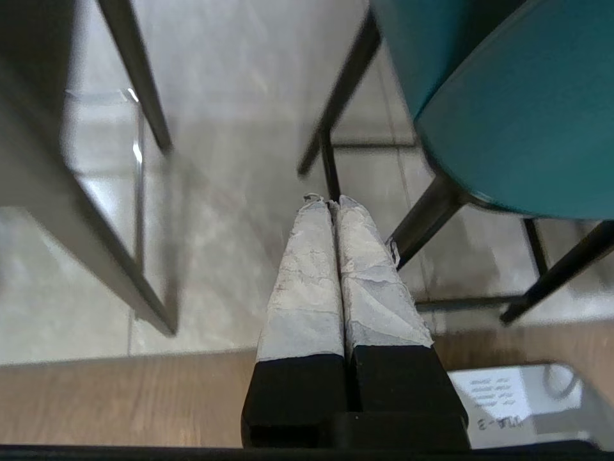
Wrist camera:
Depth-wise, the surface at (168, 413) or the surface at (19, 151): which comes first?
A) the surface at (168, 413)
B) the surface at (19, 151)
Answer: B) the surface at (19, 151)
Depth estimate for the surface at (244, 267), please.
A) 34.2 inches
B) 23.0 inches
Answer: A) 34.2 inches
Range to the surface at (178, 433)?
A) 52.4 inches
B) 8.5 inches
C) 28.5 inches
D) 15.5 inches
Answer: C) 28.5 inches
